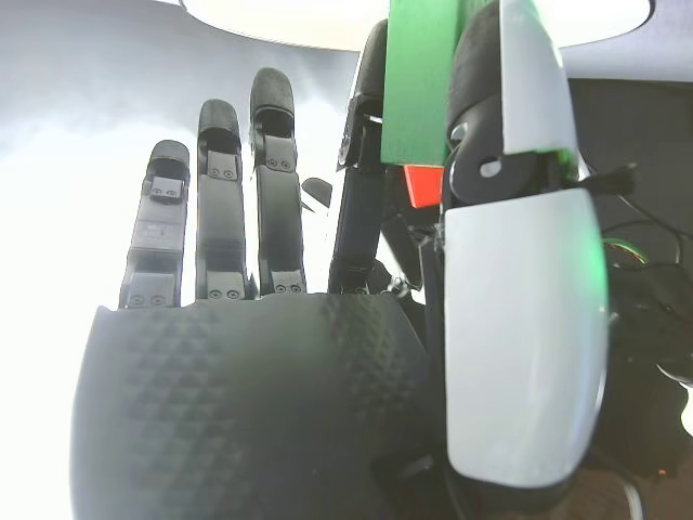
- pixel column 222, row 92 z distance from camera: 36 centimetres
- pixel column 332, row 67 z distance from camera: 42 centimetres
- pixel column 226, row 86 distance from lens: 36 centimetres
